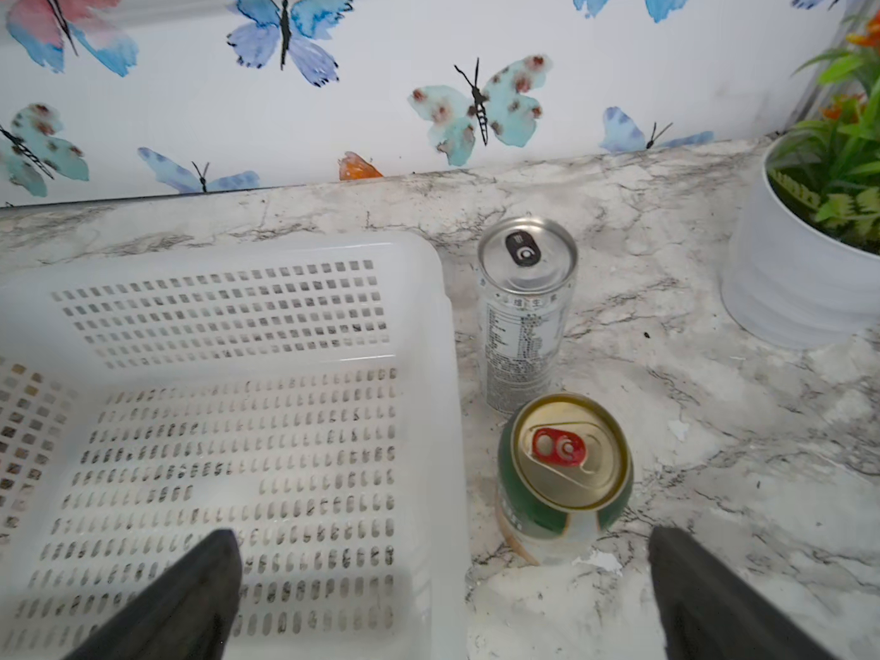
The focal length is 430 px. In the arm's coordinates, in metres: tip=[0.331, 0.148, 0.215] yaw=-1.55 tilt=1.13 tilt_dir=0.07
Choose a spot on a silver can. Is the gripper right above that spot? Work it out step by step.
Silver can: at (526, 266)
Spot straight below the gripper: (460, 611)
Gap right in the picture: about 0.041 m
Gap up in the picture: about 0.140 m
Picture right, in the arm's axes = (cos(yaw), sin(yaw)) = (cos(-1.55), sin(-1.55)) = (0.021, -1.000)
Picture up, in the arm's axes = (-sin(yaw), cos(yaw)) = (1.000, 0.021)
Move = gap right * picture right + gap up * picture up = 0.041 * (0.021, -1.000) + 0.140 * (1.000, 0.021) = (0.141, -0.038) m
Target = tip + move = (0.331, 0.148) + (0.141, -0.038) = (0.472, 0.110) m
Length of the move = sqrt(0.141^2 + (-0.038)^2) = 0.146 m
Lined up (within 0.02 m)? 0.146 >= 0.02, so no
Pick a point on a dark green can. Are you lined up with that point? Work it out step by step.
Dark green can: at (564, 451)
Spot straight below the gripper: (460, 611)
Gap right in the picture: about 0.050 m
Gap up in the picture: about 0.059 m
Picture right, in the arm's axes = (cos(yaw), sin(yaw)) = (cos(-1.55), sin(-1.55)) = (0.021, -1.000)
Picture up, in the arm's axes = (-sin(yaw), cos(yaw)) = (1.000, 0.021)
Move = gap right * picture right + gap up * picture up = 0.050 * (0.021, -1.000) + 0.059 * (1.000, 0.021) = (0.060, -0.049) m
Target = tip + move = (0.331, 0.148) + (0.060, -0.049) = (0.391, 0.099) m
Length of the move = sqrt(0.060^2 + (-0.049)^2) = 0.077 m
Lined up (within 0.02 m)? 0.077 >= 0.02, so no
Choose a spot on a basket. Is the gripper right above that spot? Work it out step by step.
Basket: at (129, 403)
Spot straight below the gripper: (460, 611)
Gap right in the picture: about -0.282 m
Gap up in the picture: about 0.147 m
Picture right, in the arm's axes = (cos(yaw), sin(yaw)) = (cos(-1.55), sin(-1.55)) = (0.021, -1.000)
Picture up, in the arm's axes = (-sin(yaw), cos(yaw)) = (1.000, 0.021)
Move = gap right * picture right + gap up * picture up = -0.282 * (0.021, -1.000) + 0.147 * (1.000, 0.021) = (0.141, 0.285) m
Target = tip + move = (0.331, 0.148) + (0.141, 0.285) = (0.472, 0.433) m
Length of the move = sqrt(0.141^2 + 0.285^2) = 0.318 m
Lined up (within 0.02 m)? 0.318 >= 0.02, so no
